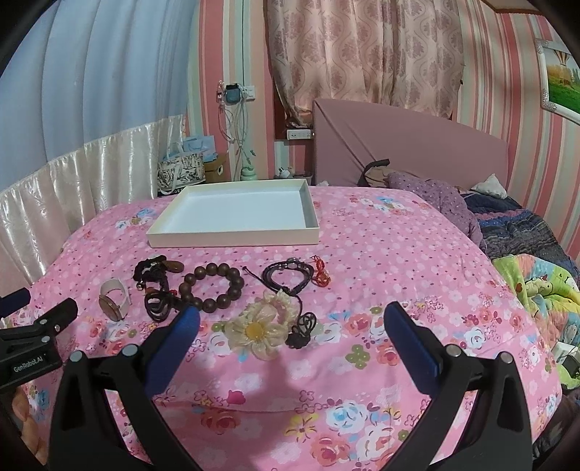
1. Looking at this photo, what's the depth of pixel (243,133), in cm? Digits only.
123.7
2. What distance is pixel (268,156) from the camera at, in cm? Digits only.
133.5
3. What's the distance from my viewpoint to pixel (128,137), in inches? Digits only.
24.4
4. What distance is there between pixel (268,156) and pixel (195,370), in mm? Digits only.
1315
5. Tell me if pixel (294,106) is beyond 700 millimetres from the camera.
yes
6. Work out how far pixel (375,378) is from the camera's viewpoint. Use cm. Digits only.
18.8
